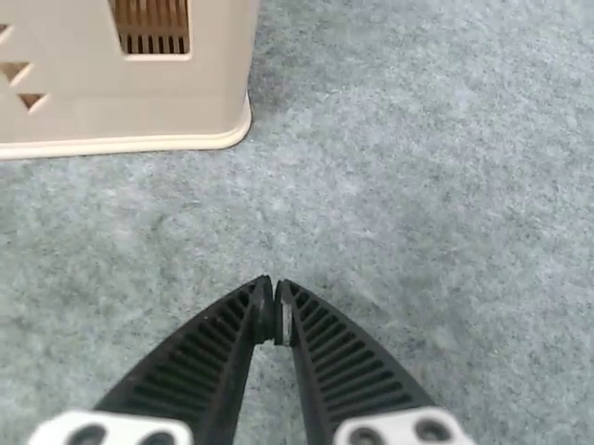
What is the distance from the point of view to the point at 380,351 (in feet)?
0.326

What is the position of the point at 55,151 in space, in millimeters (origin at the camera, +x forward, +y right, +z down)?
(175, -104, -30)

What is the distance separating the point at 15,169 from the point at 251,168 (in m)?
0.098

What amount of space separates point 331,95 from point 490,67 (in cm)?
10.5

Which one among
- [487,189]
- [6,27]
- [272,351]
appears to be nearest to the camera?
[6,27]

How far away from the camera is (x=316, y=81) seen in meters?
0.223

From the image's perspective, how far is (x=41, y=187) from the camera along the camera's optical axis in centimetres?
17.4

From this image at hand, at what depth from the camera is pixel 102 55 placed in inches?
5.29

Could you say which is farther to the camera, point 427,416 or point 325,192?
point 325,192

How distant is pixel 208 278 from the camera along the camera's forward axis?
0.563ft

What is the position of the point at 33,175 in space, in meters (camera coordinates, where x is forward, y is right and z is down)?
(0.175, -0.113, -0.020)

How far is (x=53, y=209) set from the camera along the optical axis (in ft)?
0.562

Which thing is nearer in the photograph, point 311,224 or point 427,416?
point 427,416

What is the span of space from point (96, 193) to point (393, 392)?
147 millimetres

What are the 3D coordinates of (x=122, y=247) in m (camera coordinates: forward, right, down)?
(0.170, -0.074, 0.010)

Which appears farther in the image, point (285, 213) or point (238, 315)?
point (285, 213)

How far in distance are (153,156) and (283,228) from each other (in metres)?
0.067

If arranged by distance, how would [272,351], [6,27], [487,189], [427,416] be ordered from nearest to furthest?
1. [427,416]
2. [6,27]
3. [272,351]
4. [487,189]

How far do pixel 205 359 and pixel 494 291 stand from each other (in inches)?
5.74

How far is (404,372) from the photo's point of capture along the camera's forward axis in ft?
0.305

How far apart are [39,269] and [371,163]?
151 millimetres

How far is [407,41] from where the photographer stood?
0.248 m

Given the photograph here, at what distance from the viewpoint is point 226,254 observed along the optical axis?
177 mm
